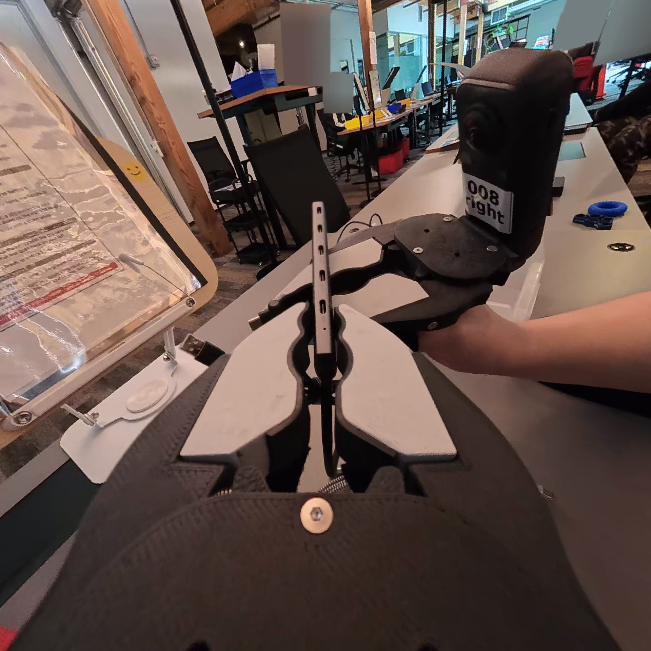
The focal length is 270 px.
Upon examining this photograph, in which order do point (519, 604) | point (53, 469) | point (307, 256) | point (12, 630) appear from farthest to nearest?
point (307, 256) > point (53, 469) > point (12, 630) > point (519, 604)

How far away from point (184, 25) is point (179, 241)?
1.80 m

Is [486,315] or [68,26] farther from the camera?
[68,26]

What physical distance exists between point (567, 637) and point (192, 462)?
0.07 meters

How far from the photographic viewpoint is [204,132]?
4534mm

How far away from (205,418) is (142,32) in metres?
5.85

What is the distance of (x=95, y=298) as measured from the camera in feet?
1.01

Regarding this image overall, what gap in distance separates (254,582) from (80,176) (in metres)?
0.43

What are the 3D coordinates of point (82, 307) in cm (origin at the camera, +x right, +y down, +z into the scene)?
(-26.7, -2.0, 30.0)

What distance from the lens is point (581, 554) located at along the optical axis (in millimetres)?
206

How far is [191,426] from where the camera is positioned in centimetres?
7.0

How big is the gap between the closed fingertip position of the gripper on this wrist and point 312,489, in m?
0.23

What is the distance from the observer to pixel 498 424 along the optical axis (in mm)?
293

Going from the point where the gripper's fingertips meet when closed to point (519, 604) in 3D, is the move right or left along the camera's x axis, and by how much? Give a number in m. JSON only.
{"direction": "right", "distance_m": 0.029}

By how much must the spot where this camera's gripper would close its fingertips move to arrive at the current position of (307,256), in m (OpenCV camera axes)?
(-0.049, -0.185, 0.620)

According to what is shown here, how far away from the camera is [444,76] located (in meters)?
4.57

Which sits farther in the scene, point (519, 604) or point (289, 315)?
point (289, 315)

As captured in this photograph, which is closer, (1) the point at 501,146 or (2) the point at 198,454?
(2) the point at 198,454

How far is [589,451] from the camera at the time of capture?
0.26m

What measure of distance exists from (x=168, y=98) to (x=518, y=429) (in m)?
5.66

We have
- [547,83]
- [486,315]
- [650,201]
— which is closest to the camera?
[547,83]

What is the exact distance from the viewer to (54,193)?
0.964 feet

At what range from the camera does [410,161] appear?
15.461ft

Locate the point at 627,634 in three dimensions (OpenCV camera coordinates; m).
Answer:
(0.192, 0.197, 0.174)

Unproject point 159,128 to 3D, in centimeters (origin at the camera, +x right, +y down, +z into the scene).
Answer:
(-142.5, -169.3, 235.0)

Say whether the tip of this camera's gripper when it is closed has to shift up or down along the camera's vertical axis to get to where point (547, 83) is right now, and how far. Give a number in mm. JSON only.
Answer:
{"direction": "up", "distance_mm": 82}

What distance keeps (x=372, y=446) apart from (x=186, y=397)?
0.05 metres
